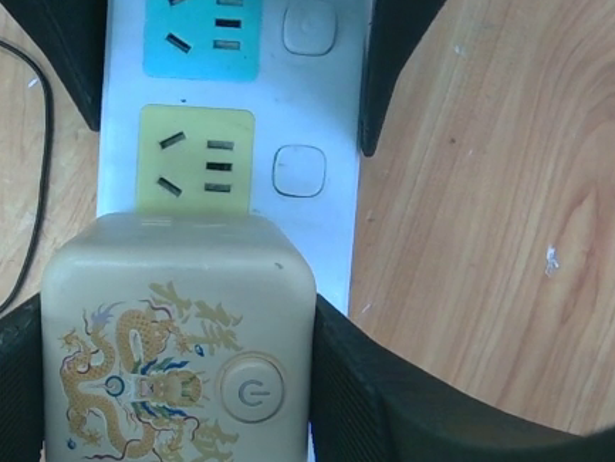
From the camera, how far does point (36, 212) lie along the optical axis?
202 mm

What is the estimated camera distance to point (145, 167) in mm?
172

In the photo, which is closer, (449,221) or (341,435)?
(341,435)

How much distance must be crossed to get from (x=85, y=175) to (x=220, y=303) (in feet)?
0.355

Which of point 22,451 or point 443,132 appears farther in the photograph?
point 443,132

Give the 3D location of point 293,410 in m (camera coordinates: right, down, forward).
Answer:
(-0.003, 0.036, 0.125)

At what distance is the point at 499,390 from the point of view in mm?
233

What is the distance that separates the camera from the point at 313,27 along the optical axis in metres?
0.179

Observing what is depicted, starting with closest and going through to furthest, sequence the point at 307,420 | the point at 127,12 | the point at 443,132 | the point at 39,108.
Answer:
the point at 307,420 < the point at 127,12 < the point at 39,108 < the point at 443,132

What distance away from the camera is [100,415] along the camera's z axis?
0.118 m

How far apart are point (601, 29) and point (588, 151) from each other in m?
0.042

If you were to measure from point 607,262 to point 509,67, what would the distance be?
77 millimetres

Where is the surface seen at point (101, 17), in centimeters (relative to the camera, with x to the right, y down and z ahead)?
(-6.2, -6.5, 17.7)

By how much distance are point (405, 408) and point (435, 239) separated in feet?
0.479

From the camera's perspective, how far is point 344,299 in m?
0.190

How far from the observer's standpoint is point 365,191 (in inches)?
8.63

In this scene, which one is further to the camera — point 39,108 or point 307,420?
point 39,108

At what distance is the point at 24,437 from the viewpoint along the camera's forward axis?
112 mm

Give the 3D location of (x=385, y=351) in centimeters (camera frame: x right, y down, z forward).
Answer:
(1.3, 2.0, 10.7)

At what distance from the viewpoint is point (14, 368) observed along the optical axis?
0.350 feet

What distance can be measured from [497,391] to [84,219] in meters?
0.160

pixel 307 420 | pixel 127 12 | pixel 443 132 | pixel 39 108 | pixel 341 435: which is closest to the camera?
pixel 341 435

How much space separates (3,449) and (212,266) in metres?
0.051
